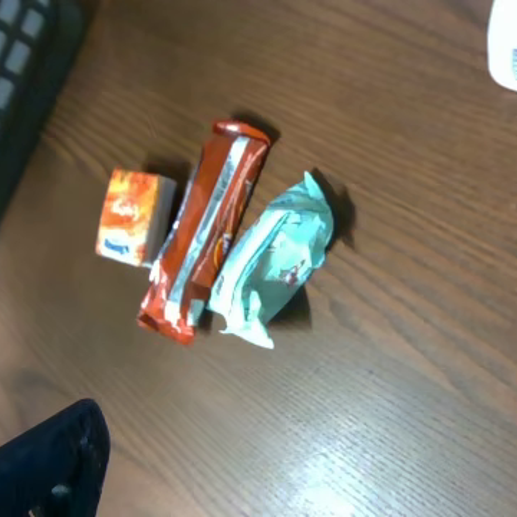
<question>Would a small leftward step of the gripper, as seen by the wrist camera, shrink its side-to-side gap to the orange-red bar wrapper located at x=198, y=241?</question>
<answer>Yes</answer>
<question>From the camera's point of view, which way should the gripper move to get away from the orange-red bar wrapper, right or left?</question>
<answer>Right</answer>
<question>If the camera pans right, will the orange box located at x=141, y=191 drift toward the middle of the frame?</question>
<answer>No</answer>
